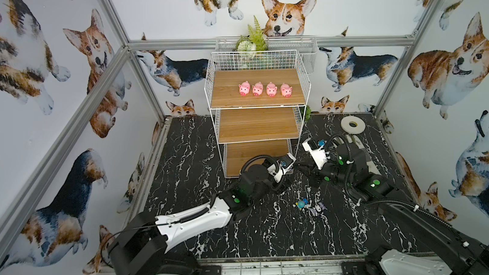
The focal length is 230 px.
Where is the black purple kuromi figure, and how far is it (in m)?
(319, 207), 0.879 m
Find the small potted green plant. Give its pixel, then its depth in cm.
(308, 109), 106.3 cm
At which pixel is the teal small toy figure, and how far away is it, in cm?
(300, 204), 89.4 cm
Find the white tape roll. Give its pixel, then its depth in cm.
(350, 123), 120.1 cm
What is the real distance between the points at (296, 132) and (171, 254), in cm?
53.8
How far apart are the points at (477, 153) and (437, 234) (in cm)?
44.5
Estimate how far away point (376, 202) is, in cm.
53.6
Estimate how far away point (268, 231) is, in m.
0.854
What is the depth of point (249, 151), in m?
1.070
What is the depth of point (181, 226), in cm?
47.5
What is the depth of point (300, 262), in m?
0.788
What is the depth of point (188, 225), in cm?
48.9
